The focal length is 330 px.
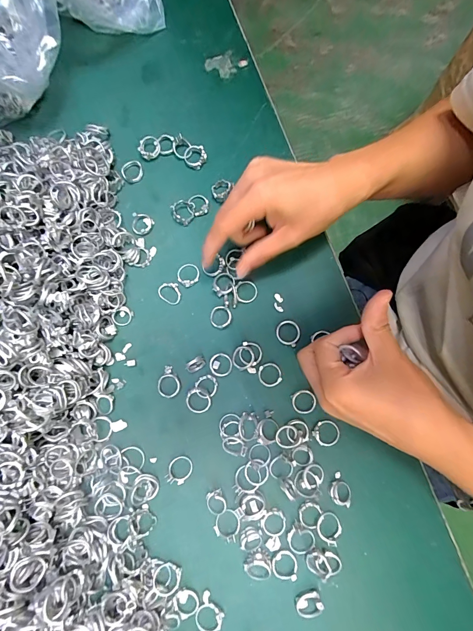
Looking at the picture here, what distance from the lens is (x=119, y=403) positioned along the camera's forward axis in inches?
11.49

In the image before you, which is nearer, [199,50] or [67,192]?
[67,192]

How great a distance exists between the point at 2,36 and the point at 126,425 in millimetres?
409

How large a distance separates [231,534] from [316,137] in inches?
49.19

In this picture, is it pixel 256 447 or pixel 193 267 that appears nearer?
pixel 256 447

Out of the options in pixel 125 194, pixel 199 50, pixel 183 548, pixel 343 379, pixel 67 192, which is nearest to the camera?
pixel 343 379

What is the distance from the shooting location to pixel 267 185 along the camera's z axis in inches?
9.59

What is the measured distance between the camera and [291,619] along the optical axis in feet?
0.813

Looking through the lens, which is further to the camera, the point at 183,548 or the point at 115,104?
the point at 115,104

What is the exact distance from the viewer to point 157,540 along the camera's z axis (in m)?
0.266

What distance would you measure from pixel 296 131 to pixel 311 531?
49.05 inches

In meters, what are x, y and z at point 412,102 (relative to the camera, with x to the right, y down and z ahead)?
(0.613, -0.739, 1.165)

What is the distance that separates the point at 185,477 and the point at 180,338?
122 mm

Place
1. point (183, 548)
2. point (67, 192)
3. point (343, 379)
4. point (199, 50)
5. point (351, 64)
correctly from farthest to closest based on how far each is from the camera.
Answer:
point (351, 64) > point (199, 50) > point (67, 192) > point (183, 548) > point (343, 379)

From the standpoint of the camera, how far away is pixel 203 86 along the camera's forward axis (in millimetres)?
371

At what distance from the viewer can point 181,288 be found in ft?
1.024

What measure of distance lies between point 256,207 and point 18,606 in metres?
0.322

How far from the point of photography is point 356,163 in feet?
0.868

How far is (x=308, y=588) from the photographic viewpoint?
250mm

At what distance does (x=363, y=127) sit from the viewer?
117.8 centimetres

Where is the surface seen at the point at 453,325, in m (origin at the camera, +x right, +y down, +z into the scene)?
(0.185, 0.009, 0.275)

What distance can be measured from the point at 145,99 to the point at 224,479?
0.397 metres

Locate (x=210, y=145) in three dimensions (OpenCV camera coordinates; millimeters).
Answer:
(-27, -181, 359)
